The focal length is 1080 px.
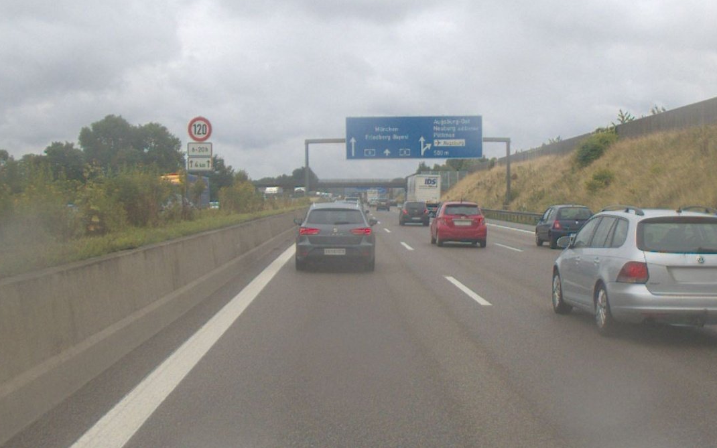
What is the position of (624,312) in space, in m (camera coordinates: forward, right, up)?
(11.97, 2.95, -0.93)

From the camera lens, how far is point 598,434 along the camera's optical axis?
23.7ft

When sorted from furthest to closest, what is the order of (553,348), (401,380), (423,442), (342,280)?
(342,280) → (553,348) → (401,380) → (423,442)

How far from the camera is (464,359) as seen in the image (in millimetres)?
10717

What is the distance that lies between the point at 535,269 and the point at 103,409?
58.2ft

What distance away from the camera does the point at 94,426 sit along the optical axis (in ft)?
24.0

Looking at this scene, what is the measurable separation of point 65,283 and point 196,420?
1838 millimetres

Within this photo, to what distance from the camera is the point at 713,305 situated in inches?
417

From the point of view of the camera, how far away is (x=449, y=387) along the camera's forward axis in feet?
29.4

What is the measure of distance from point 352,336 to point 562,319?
3.48 meters

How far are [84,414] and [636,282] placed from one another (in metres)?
6.16

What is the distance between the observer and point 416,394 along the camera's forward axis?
852 centimetres

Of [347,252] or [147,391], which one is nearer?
[147,391]

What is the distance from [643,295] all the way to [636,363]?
858 millimetres

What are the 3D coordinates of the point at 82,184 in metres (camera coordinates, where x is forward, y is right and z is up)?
(17.74, -4.52, 0.61)

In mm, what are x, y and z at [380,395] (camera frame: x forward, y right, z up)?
(8564, 178, -1291)

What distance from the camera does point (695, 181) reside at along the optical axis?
58257 millimetres

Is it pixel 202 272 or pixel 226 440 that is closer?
pixel 226 440

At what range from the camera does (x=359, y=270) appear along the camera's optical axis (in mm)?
21610

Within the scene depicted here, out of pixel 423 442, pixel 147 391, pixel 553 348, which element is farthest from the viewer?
pixel 553 348

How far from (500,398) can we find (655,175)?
6244cm

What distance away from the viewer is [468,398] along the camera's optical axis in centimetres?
841

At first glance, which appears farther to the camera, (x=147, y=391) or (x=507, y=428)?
(x=147, y=391)
